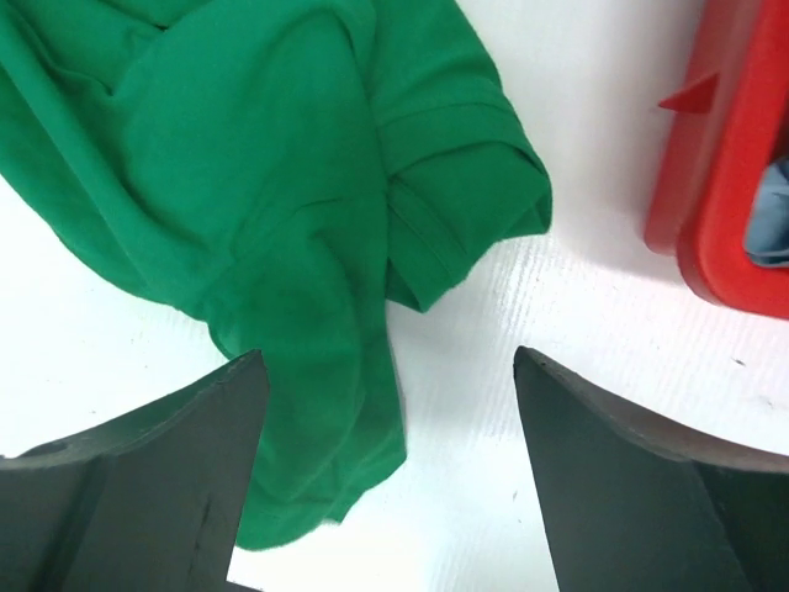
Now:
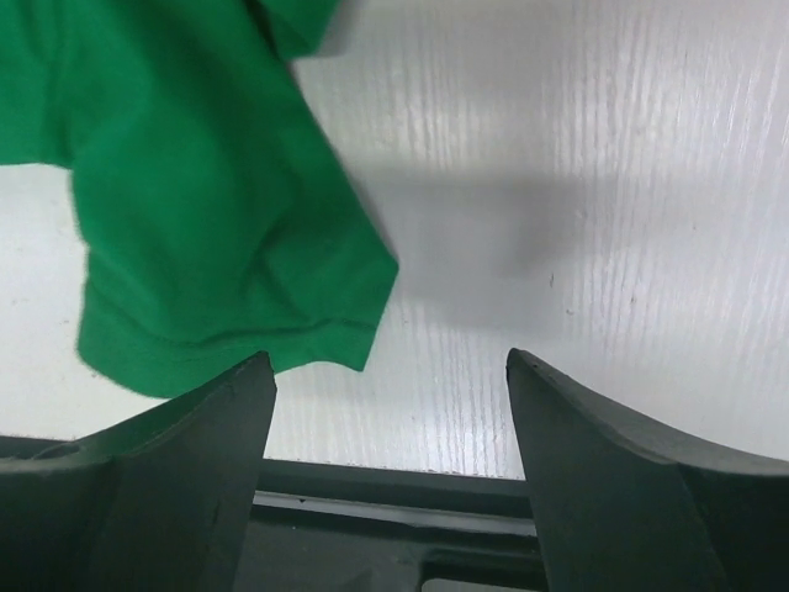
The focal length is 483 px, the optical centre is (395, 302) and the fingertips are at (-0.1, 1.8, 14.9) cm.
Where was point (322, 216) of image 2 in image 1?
[376, 415]
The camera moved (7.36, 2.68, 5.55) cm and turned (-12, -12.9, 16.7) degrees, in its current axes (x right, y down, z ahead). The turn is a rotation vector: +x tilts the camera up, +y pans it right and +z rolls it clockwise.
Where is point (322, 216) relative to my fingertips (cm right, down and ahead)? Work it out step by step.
Same point in image 1: (376, 415)
Lens distortion: small
With the camera's turn undone = (376, 415) rotated by (12, 12.9, -16.7) degrees = (503, 299)
Disparity in x = 503 − 322 = 181 px
Pixels from centre = 503 − 395 = 108 px
Depth = (focal length × move right − pixels from centre × move ahead) ÷ disparity = (483 × 7.36 − 108 × 5.55) ÷ 181 = (3554.88 − 599.4) ÷ 181 = 2955.48 ÷ 181 = 16.3 cm
Right of the camera = (x − centre x) × depth ÷ focal length = (322 − 395) × 16.3 ÷ 483 = -2.5 cm
Down from the camera = (y − centre y) × depth ÷ focal length = (216 − 302) × 16.3 ÷ 483 = -2.9 cm
From the fingertips = (right, down, depth) − fingertips = (-2.5, -2.9, 16.3) − (-0.1, 1.8, 14.9) = (-2.4, -4.7, 1.4) cm
Between the fingers? no
